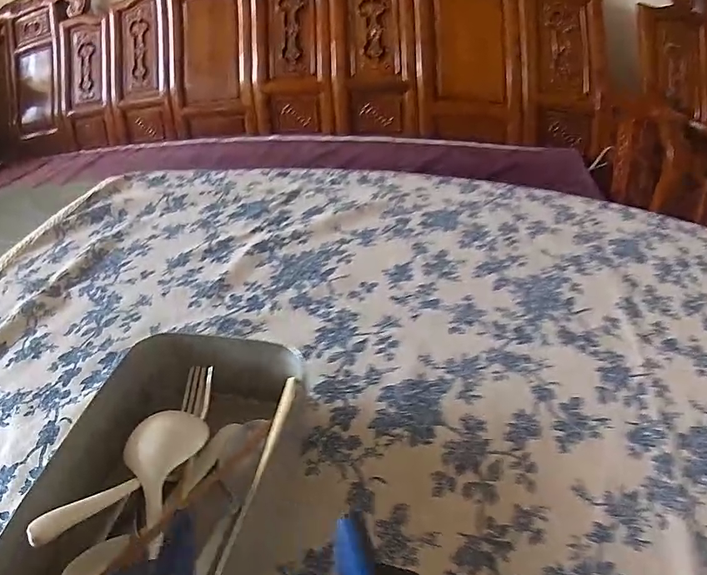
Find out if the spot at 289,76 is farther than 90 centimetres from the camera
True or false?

True

